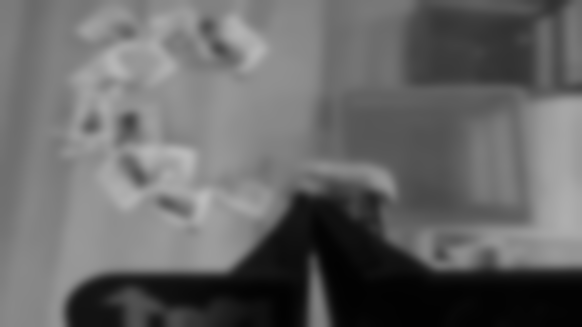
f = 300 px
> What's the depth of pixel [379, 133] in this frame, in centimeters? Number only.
29.1
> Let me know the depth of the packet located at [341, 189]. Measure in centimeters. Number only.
11.4
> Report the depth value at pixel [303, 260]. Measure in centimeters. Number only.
6.4
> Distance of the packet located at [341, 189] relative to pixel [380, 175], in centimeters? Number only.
1.6
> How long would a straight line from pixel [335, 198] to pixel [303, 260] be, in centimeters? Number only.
5.4
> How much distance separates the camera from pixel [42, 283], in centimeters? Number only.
29.3
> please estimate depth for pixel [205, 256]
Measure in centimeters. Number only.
29.5
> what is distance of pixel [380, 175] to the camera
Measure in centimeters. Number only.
11.2
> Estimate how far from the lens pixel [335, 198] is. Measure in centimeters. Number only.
11.6
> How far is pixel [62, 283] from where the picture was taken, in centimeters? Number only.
29.3
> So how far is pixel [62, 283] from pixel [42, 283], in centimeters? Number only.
2.0
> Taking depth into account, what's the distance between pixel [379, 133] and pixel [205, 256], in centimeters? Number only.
21.0
